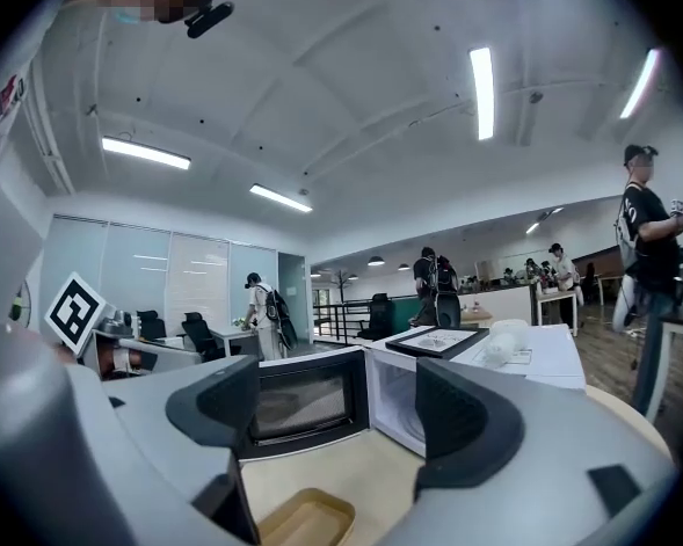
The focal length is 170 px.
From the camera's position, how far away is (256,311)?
2.30 metres

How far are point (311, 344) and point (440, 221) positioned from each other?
13.498ft

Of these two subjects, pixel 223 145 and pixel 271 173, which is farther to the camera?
pixel 271 173

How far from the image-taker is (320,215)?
4.71 meters

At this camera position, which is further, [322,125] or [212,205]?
[212,205]

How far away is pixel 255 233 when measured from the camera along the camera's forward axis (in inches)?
147.43

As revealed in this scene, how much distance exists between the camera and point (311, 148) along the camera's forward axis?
2855 mm

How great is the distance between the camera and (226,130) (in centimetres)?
202.1

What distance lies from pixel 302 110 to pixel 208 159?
73.50 inches

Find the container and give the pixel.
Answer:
(304, 525)

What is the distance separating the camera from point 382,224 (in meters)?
3.62

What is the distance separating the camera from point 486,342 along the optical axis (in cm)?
28.5

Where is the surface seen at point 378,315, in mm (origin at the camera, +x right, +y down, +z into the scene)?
(747, 862, 3435)

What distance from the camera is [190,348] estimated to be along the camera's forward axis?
6.949ft

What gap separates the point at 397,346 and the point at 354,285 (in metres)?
5.88

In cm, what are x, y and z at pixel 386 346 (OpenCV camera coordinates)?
(10.5, 16.8, 38.1)

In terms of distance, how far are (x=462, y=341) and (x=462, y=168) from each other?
376.8cm

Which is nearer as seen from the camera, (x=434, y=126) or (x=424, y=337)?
(x=424, y=337)
